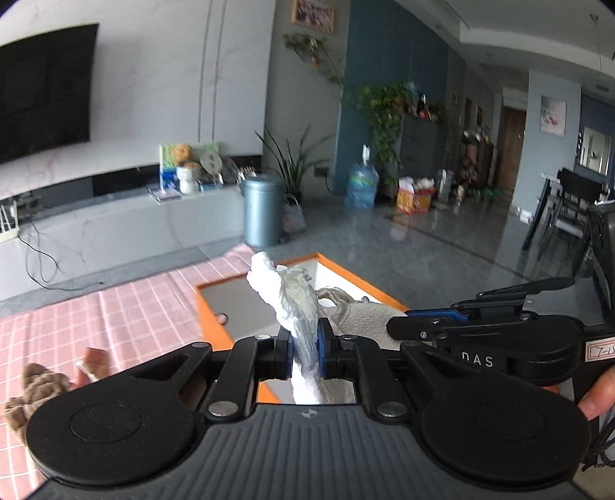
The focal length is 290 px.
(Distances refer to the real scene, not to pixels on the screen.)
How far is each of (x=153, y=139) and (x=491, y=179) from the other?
5.706 meters

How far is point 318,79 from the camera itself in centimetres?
194.3

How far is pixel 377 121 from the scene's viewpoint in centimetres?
239.4

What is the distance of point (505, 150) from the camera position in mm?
4649

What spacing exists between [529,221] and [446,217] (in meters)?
1.759

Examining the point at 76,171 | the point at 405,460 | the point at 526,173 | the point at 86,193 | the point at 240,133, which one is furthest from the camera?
the point at 526,173

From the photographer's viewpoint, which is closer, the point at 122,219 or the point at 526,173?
the point at 122,219

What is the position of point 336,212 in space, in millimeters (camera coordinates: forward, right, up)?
(2384, 236, 377)

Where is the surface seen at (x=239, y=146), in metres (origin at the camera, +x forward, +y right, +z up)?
(1.791, -0.465, 0.744)

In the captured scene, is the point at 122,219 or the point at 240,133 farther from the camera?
the point at 240,133

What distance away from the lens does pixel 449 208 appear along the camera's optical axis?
2.985 meters

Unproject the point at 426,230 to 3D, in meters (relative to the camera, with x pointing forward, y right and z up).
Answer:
(2.234, 0.976, 0.219)

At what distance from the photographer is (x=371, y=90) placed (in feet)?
6.890

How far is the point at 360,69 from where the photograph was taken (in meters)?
2.146

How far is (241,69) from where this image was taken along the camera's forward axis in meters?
1.542

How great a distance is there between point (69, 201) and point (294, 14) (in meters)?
1.974

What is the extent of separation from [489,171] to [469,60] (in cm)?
221.7

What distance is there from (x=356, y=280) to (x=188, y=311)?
28.7 centimetres

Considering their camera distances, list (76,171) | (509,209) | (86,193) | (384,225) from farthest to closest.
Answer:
(509,209), (384,225), (86,193), (76,171)

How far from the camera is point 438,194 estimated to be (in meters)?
3.246

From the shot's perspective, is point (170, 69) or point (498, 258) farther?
point (498, 258)

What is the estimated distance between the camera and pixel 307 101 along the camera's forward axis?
1977 millimetres

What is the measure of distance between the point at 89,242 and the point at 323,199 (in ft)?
6.162
